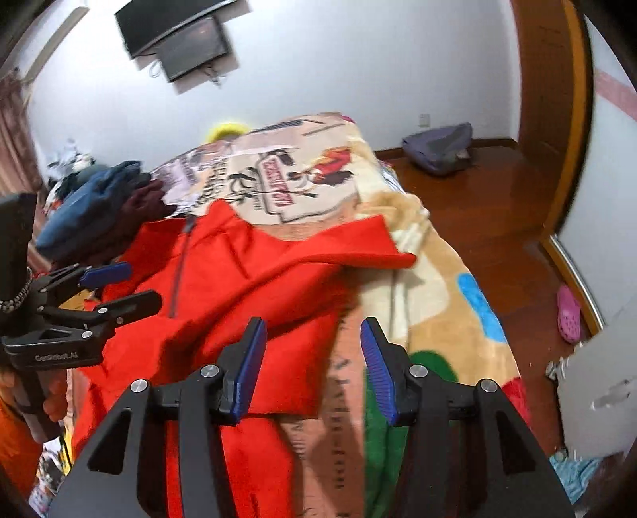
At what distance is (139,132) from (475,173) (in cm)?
216.2

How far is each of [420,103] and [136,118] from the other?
5.957 feet

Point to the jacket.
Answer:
[247,279]

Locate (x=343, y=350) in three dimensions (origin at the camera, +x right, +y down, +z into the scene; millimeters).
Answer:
(27, 68, 186)

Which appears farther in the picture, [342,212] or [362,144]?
[362,144]

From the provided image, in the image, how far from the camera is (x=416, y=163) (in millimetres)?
1236

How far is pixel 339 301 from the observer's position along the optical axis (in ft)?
0.72

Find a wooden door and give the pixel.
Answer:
(550,100)

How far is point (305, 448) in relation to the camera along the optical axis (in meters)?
0.14

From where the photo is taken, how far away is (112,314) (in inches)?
4.28

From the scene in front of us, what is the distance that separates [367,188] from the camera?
47.4cm

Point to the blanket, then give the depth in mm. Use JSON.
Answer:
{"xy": [418, 279], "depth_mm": 254}

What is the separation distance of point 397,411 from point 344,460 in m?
0.12

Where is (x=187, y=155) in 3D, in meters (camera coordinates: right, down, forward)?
(-0.425, -0.377, 0.717)

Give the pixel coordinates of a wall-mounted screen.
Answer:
[191,48]

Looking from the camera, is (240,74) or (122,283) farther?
(240,74)

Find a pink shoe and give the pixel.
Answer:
[568, 315]

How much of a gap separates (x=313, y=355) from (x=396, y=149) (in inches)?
62.57

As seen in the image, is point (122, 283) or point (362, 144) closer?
point (122, 283)

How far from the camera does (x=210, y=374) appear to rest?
7.2cm

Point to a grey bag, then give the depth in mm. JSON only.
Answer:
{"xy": [438, 148], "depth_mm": 1093}

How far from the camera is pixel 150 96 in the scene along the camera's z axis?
998 millimetres

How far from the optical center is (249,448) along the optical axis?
0.462 ft
